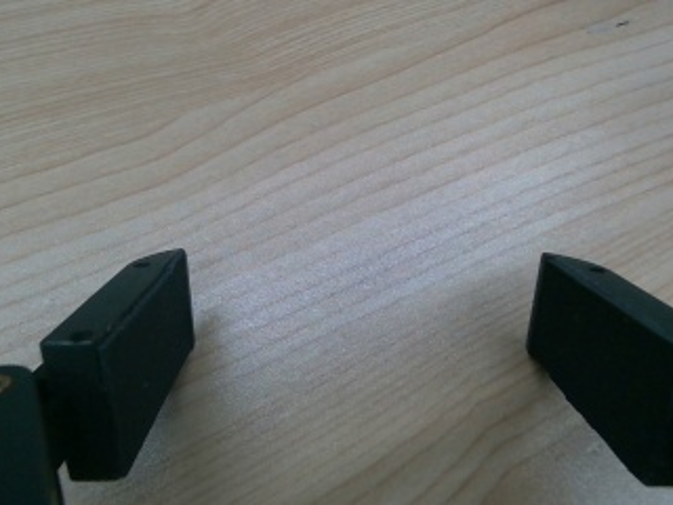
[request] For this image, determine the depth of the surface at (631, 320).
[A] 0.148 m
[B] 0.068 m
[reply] B
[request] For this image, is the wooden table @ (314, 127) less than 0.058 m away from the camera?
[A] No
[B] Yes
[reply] A
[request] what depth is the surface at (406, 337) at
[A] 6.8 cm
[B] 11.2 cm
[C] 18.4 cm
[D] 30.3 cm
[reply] B
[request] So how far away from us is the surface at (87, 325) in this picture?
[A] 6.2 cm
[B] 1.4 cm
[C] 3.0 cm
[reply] A
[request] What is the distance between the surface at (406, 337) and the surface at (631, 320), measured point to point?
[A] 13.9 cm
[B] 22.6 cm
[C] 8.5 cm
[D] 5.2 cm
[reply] D
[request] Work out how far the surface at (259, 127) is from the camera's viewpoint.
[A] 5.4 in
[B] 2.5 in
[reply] A
